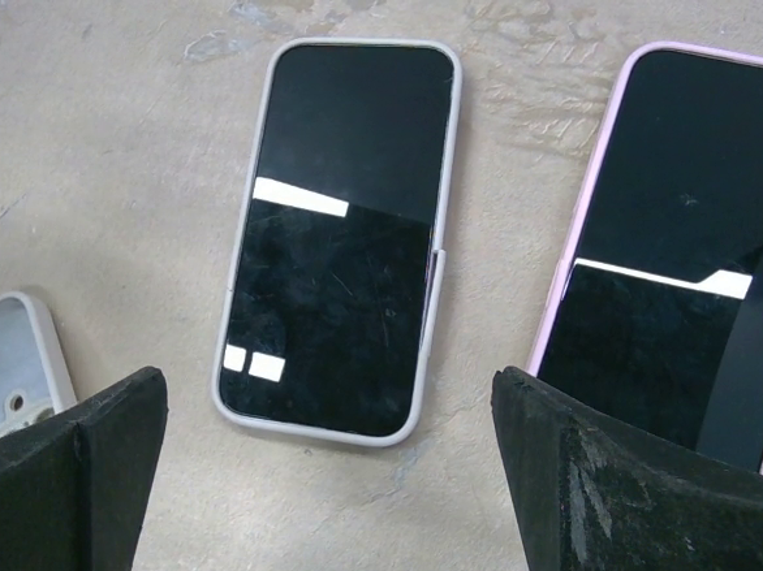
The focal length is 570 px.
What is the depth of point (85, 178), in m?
0.242
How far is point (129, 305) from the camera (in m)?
0.228
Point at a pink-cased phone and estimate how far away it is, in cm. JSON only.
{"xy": [703, 247], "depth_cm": 18.0}
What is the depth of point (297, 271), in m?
0.205
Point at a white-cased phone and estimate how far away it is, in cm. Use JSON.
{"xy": [339, 241], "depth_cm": 20.4}
